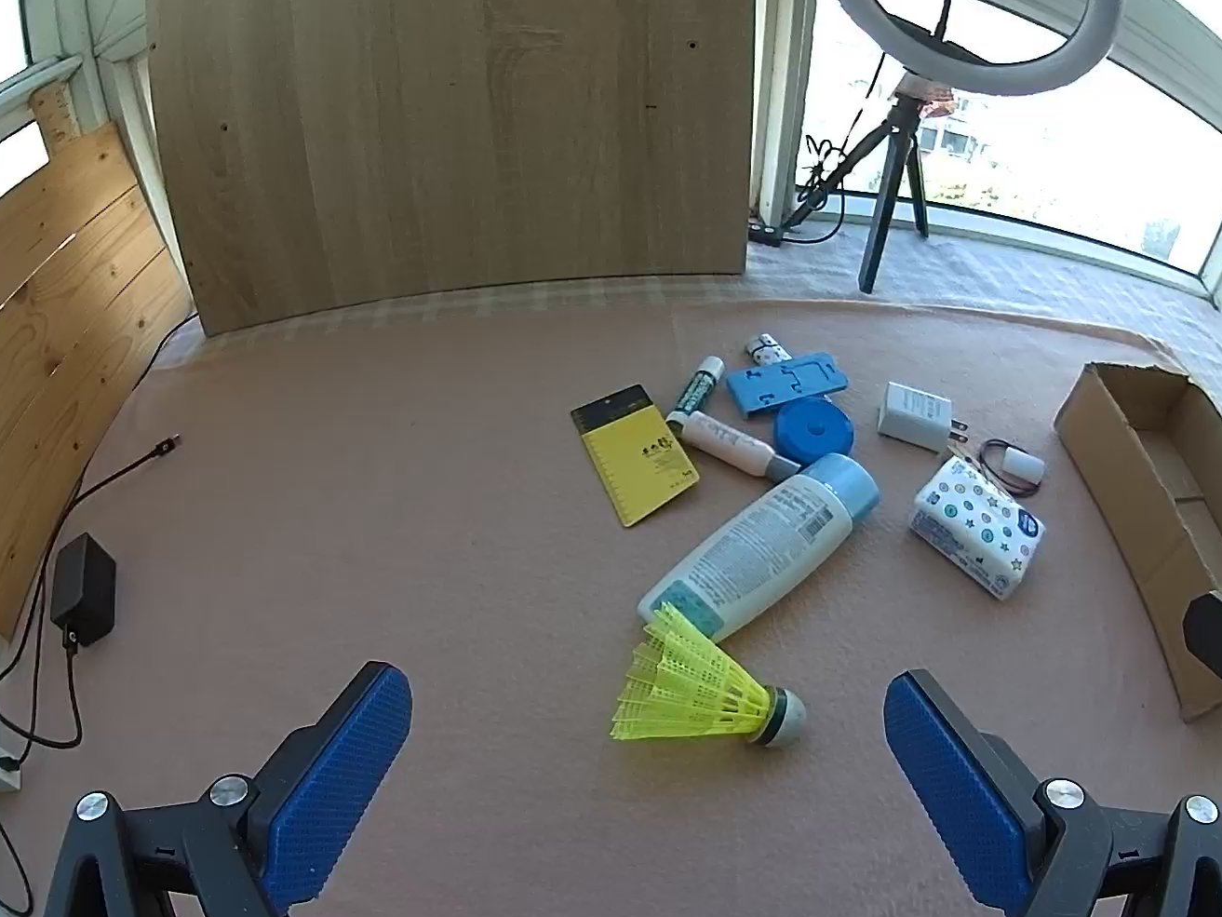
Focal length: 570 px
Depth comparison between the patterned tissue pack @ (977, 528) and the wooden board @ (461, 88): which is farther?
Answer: wooden board
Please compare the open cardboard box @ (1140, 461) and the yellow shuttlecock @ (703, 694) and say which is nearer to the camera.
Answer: yellow shuttlecock
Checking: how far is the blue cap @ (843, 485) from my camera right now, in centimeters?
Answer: 29.4
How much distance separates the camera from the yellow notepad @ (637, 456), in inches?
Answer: 13.3
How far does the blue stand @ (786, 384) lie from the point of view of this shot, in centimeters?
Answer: 36.8
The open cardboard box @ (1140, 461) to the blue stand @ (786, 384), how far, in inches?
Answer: 10.0
